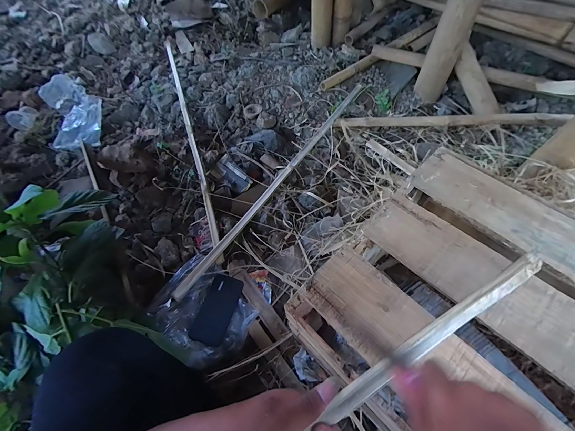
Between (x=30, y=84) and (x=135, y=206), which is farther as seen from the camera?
(x=30, y=84)

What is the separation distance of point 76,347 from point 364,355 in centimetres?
43.2

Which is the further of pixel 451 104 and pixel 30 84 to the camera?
pixel 30 84

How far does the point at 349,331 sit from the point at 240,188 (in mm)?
604

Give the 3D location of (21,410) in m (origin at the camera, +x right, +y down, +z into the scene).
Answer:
(-0.461, 0.338, 0.450)

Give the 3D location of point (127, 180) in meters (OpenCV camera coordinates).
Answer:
(-0.512, -0.111, 0.830)

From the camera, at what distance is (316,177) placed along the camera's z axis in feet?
2.781

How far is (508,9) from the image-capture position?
33.77 inches

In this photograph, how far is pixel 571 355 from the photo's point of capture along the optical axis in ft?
0.876

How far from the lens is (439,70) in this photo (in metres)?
0.876

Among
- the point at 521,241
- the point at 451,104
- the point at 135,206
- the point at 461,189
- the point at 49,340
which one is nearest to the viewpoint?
the point at 521,241

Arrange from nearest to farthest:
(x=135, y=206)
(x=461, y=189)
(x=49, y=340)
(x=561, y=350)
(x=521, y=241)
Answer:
(x=561, y=350)
(x=521, y=241)
(x=461, y=189)
(x=49, y=340)
(x=135, y=206)

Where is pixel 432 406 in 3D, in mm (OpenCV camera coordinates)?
(112, 148, 202)

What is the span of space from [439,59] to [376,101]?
22.2 cm

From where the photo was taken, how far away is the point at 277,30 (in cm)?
119.6

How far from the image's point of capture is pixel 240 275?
0.682 metres

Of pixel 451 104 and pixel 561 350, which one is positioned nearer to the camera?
pixel 561 350

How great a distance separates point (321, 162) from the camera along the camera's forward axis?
0.881m

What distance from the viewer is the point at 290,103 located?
39.03 inches

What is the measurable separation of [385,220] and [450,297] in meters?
0.121

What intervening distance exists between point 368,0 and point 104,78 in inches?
45.39

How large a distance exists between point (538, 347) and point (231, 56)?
1275 millimetres

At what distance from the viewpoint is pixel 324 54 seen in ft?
3.602
